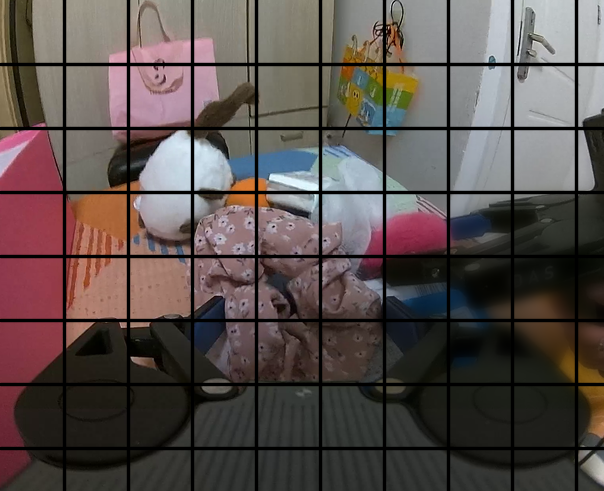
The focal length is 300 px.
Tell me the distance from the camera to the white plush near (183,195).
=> In this image, the depth of the white plush near (183,195) is roughly 192 mm.
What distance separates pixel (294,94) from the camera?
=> The distance between the lens and pixel (294,94) is 1002 mm.
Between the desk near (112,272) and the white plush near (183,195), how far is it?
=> From the white plush near (183,195) to the desk near (112,272) it is 88 mm.
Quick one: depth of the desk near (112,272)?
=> Along the camera's viewing axis, the desk near (112,272) is 197 mm out.
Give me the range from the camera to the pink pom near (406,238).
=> The distance between the lens and the pink pom near (406,238) is 181 mm.
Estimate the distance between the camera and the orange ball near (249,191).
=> In this image, the depth of the orange ball near (249,191) is roughly 227 mm.
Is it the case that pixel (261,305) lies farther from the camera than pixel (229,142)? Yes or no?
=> No
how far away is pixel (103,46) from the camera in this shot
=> The distance between the lens and pixel (103,46) is 557 mm.
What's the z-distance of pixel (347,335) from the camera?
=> The camera sees pixel (347,335) at a depth of 127 mm.
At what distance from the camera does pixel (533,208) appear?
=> The photo places pixel (533,208) at a depth of 153 mm.
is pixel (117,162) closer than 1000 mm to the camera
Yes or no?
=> Yes
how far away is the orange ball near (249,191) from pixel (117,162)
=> Straight-line distance, pixel (117,162) to the orange ball near (249,191): 648 mm.
